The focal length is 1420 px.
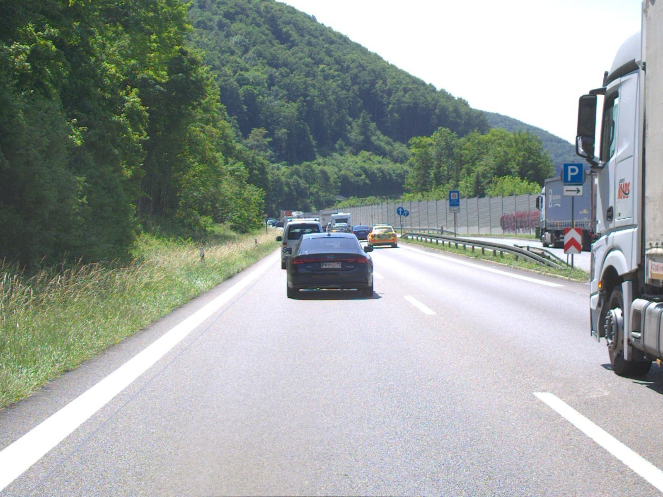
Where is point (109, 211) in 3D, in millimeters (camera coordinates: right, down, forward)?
(-6423, -1051, 40987)

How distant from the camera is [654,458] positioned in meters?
9.58

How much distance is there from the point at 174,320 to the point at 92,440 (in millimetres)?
13151

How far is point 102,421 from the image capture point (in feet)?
36.5

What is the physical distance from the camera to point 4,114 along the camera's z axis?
2659 centimetres

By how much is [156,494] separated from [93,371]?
23.3 ft

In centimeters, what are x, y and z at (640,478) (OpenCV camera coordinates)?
(189, 140, 873)

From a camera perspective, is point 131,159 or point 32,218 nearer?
point 32,218

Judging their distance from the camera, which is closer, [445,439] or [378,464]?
[378,464]

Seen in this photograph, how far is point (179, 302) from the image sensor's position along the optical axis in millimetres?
26156

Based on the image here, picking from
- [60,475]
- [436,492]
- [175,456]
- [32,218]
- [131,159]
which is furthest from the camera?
[131,159]

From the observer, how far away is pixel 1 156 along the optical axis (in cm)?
2600

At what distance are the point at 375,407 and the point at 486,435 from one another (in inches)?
76.3

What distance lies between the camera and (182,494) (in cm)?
817

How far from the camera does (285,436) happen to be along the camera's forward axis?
10471mm

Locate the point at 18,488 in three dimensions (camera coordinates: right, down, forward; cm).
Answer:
(-183, 139, 828)

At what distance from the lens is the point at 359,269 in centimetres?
2955

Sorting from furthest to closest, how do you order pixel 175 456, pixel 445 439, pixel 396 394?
pixel 396 394
pixel 445 439
pixel 175 456

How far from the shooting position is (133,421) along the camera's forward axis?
11.2 m

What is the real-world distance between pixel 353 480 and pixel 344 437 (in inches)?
69.3

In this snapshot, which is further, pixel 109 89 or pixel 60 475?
pixel 109 89

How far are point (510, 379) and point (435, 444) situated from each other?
14.2 feet

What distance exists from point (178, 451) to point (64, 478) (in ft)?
4.09
